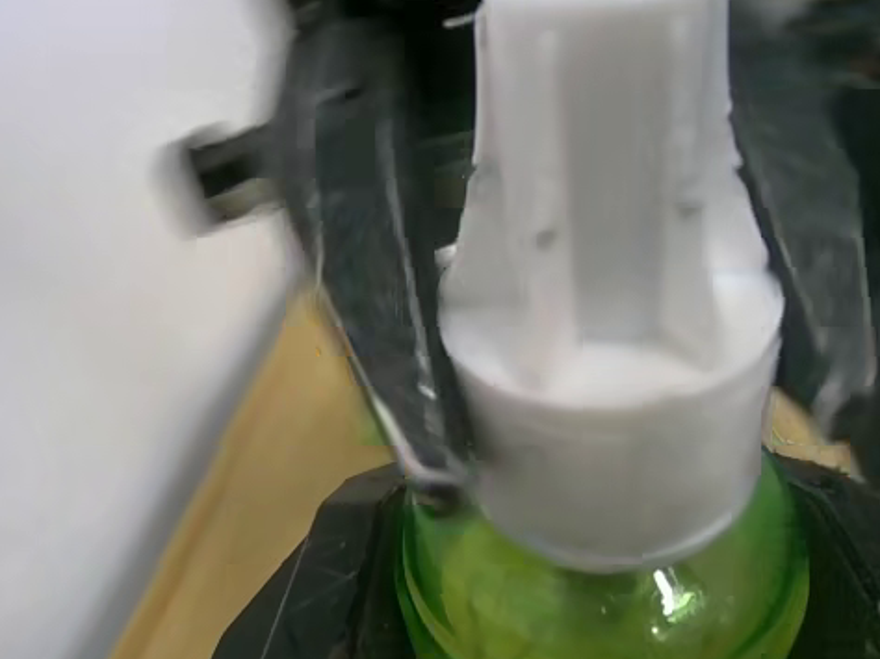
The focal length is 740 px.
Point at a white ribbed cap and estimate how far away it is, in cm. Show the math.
Position in the image: (611, 305)
Endpoints: (448, 271), (765, 271)
Size in the image = 765 - 448 = 317 px
Physical size ≈ 2.5 cm
Depth = focal length · physical size / size in the image = 740 · 2.5 / 317 = 5.8 cm
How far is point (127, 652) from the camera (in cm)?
26.8
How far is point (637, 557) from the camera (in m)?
0.060
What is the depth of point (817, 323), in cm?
7.0
